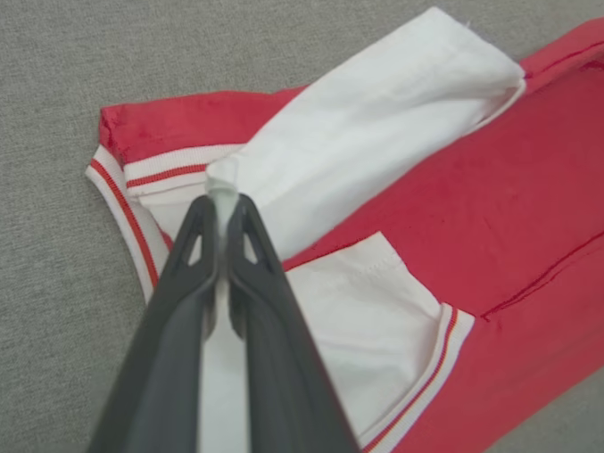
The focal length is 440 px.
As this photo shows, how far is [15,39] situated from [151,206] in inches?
4.47

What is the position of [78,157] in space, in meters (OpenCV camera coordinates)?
(-0.102, -0.031, 0.183)

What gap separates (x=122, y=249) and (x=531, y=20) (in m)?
0.314

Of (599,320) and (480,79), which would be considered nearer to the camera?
(480,79)

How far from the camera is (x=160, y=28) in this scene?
21.4 centimetres

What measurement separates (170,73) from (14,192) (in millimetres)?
97

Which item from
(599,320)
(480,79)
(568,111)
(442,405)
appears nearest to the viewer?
(480,79)

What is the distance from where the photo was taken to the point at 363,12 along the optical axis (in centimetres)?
26.8

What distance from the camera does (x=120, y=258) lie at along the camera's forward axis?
0.182 m

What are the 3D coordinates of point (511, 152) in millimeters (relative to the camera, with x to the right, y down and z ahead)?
(119, -44, 277)

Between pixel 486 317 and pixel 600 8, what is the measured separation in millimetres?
277

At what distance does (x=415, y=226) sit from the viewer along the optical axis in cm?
24.1

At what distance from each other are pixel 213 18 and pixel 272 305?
204 mm

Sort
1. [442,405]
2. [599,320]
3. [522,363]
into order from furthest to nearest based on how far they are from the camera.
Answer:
[599,320] → [522,363] → [442,405]

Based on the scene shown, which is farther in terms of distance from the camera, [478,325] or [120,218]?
[478,325]

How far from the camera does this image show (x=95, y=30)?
0.200 meters

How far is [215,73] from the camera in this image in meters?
0.219

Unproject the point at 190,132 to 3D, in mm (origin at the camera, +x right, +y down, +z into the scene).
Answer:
(-53, -45, 199)

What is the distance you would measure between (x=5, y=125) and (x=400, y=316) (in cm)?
20.2

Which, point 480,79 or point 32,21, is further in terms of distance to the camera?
point 32,21

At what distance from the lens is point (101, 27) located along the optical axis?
20.2 centimetres

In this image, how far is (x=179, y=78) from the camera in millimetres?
211

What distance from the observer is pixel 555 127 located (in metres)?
0.298
